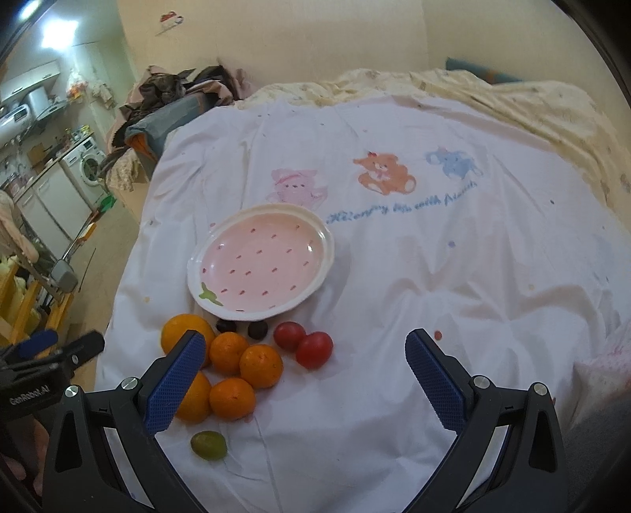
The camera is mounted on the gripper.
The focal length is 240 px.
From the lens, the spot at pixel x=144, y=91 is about 588 millimeters away.
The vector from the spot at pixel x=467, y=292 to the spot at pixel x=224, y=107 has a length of 909 millimeters.
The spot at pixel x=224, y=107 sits 720 millimeters from the camera.
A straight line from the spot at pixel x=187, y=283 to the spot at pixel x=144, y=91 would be 854 millimeters long.
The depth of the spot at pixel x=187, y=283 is 308 millimeters.
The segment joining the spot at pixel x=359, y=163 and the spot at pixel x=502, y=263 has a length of 316 millimeters.
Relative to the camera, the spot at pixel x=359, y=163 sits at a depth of 437 millimeters.
